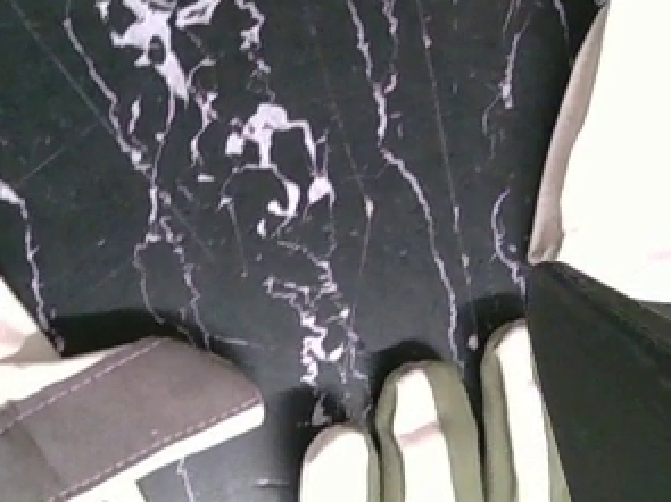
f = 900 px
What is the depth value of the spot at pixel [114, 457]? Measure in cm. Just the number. 29.6
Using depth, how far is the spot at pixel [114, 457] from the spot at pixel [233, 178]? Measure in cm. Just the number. 10.1
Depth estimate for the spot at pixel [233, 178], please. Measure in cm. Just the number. 30.8
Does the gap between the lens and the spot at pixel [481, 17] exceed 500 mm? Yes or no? No.
